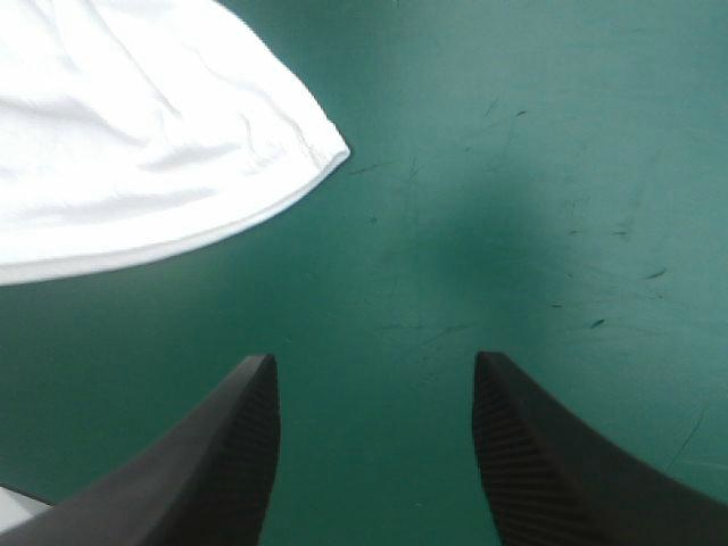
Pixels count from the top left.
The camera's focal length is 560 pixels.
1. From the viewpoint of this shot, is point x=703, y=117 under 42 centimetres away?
yes
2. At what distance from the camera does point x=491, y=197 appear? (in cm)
26.1 centimetres
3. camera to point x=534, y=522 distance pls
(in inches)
3.3 inches
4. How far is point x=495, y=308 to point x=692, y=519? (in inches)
8.0 inches
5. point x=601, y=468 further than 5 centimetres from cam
yes
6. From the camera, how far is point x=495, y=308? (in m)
0.265 metres
